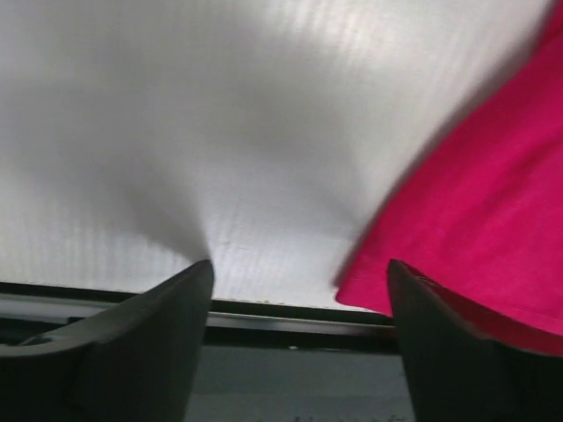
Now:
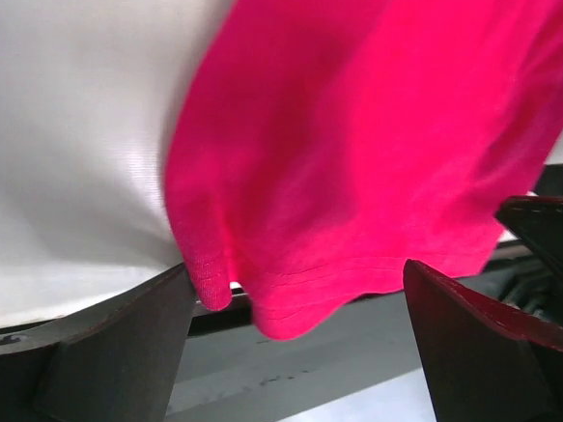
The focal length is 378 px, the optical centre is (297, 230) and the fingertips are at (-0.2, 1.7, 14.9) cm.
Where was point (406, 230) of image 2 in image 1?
out of view
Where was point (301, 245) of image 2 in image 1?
[480, 275]
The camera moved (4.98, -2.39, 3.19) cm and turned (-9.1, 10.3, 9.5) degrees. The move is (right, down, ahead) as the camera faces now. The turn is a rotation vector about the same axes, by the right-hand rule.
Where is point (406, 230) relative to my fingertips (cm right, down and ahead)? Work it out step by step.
In image 1: out of view, so can't triangulate
Estimated depth: about 19.0 cm
Right of the camera = (x - centre x) * depth / focal length = (406 - 297) * 19.0 / 378 = 5.5 cm
Down from the camera = (y - centre y) * depth / focal length = (230 - 230) * 19.0 / 378 = 0.0 cm
Offset = (right, down, depth) - fingertips = (5.5, 0.0, 19.0) - (-0.2, 1.7, 14.9) = (5.7, -1.7, 4.1) cm
Is that point where the fingertips would close? no
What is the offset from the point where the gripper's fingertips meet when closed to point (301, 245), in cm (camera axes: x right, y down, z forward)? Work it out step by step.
In image 1: (480, 275)
Lens distortion: small
Without the rotation = (480, 275) rotated by (9.1, -10.3, -9.5) degrees = (402, 191)
Parallax in x = 402 - 301 = 101 px
Pixels from centre = 402 - 297 = 105 px
Depth = (focal length * move right - pixels from centre * move ahead) / parallax = (378 * 4.98 - 105 * 3.19) / 101 = (1882.44 - 334.95) / 101 = 1547.49 / 101 = 15.3 cm
Right of the camera = (x - centre x) * depth / focal length = (301 - 297) * 15.3 / 378 = 0.2 cm
Down from the camera = (y - centre y) * depth / focal length = (245 - 230) * 15.3 / 378 = 0.6 cm
Offset = (right, down, depth) - fingertips = (0.2, 0.6, 15.3) - (-0.2, 1.7, 14.9) = (0.4, -1.1, 0.4) cm
Is that point where the fingertips would close? maybe
